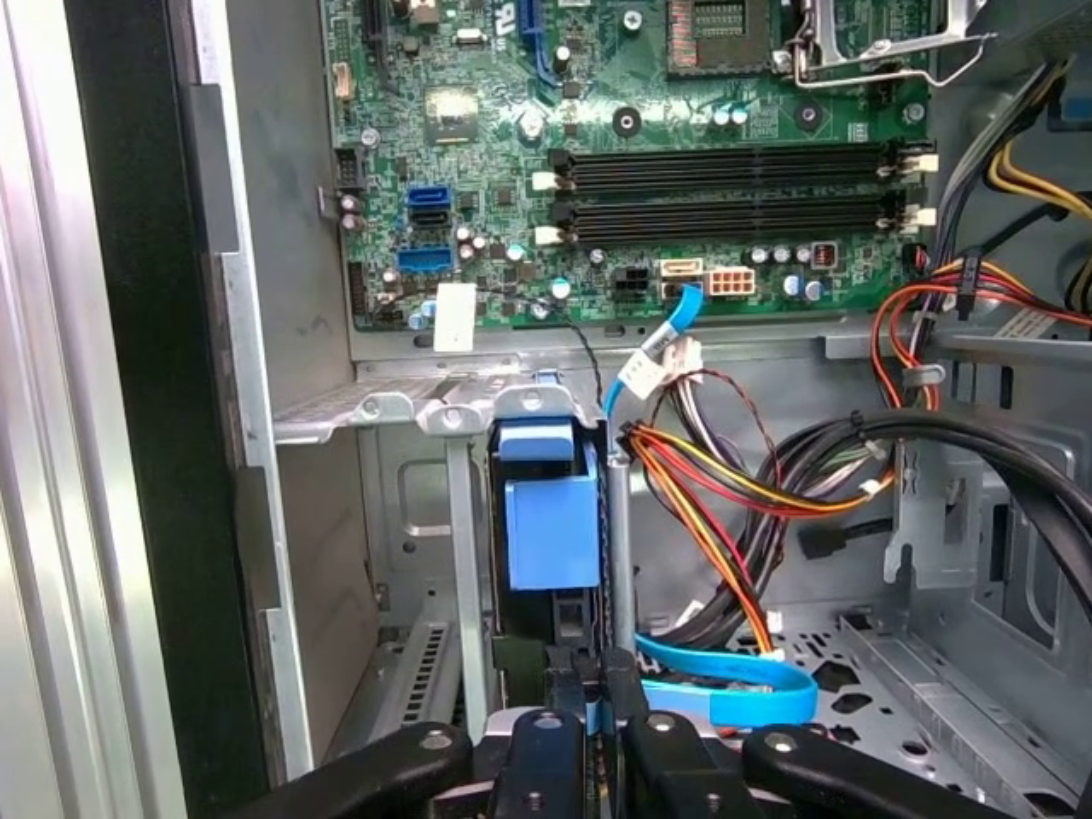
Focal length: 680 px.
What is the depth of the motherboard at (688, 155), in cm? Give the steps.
Real size ~ 23.7 cm
Edges: (337, 165), (931, 149)
Size in the image = sqrt((931 - 337)**2 + (165 - 149)**2) = 594 px
Distance = focal length * real size / size in the image = 680 * 23.7 / 594 = 27.1 cm
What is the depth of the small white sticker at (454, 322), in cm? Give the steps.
Real size ~ 2.5 cm
Edges: (453, 351), (457, 281)
Size in the image = sqrt((457 - 453)**2 + (351 - 281)**2) = 70 px
Distance = focal length * real size / size in the image = 680 * 2.5 / 70 = 24.3 cm
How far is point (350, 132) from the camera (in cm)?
27.5
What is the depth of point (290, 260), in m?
0.232
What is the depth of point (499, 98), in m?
0.275
